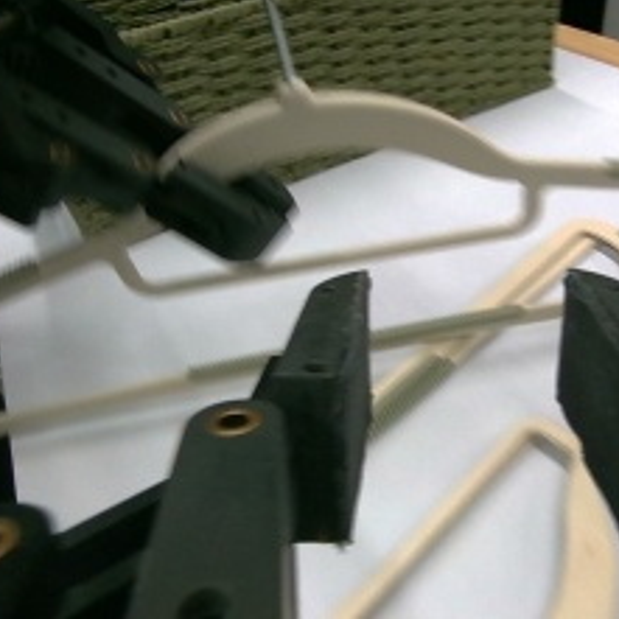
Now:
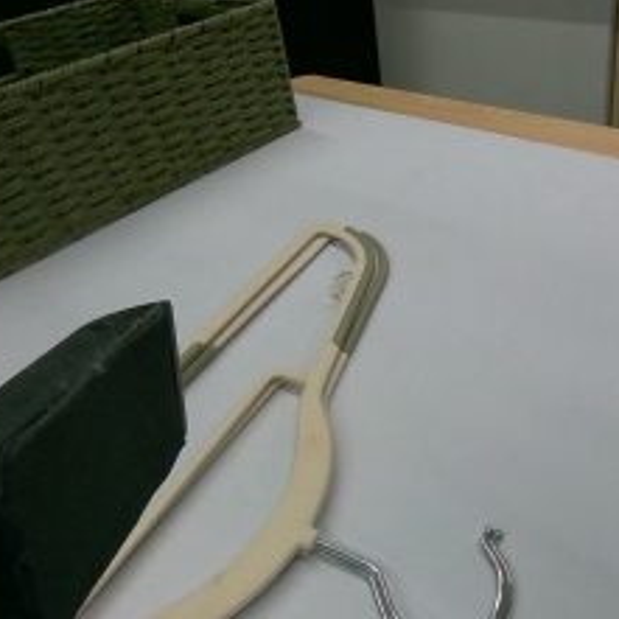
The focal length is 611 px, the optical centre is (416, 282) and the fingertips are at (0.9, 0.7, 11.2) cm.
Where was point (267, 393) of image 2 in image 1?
[517, 447]
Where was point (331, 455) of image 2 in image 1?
[615, 587]
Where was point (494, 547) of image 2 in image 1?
out of view
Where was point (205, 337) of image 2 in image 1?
[443, 349]
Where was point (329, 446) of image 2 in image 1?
[612, 572]
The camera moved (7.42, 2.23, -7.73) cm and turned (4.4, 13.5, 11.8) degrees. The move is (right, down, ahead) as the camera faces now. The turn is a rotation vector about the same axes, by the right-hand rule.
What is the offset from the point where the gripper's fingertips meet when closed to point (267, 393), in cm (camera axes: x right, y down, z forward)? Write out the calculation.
Same point in image 1: (517, 447)
Lens distortion: small
With the camera's turn undone = (517, 447) rotated by (-4.4, -13.5, -11.8) degrees = (410, 485)
Parallax in x = 410 - 267 = 143 px
Pixels from centre = 410 - 416 = -6 px
Depth = (focal length * move right - pixels from centre * move ahead) / parallax = (611 * 7.42 - (-6) * (-7.73)) / 143 = (4533.62 - 46.38) / 143 = 4487.24 / 143 = 31.4 cm
Right of the camera = (x - centre x) * depth / focal length = (267 - 416) * 31.4 / 611 = -7.7 cm
Down from the camera = (y - centre y) * depth / focal length = (393 - 282) * 31.4 / 611 = 5.7 cm
Offset = (right, down, depth) - fingertips = (-7.7, 5.7, 31.4) - (0.9, 0.7, 11.2) = (-8.6, 5.0, 20.2) cm
Would closing now pinch that exact spot? no
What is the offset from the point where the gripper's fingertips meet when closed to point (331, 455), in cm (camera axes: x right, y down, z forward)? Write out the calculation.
Same point in image 1: (615, 587)
Lens distortion: small
With the camera's turn undone = (615, 587) rotated by (-4.4, -13.5, -11.8) degrees = (531, 595)
Parallax in x = 531 - 331 = 200 px
Pixels from centre = 531 - 416 = 115 px
Depth = (focal length * move right - pixels from centre * move ahead) / parallax = (611 * 7.42 - 115 * (-7.73)) / 200 = (4533.62 - (-888.95)) / 200 = 5422.57 / 200 = 27.1 cm
Right of the camera = (x - centre x) * depth / focal length = (331 - 416) * 27.1 / 611 = -3.8 cm
Down from the camera = (y - centre y) * depth / focal length = (455 - 282) * 27.1 / 611 = 7.7 cm
Offset = (right, down, depth) - fingertips = (-3.8, 7.7, 27.1) - (0.9, 0.7, 11.2) = (-4.7, 7.0, 15.9) cm
Would closing now pinch that exact spot? no
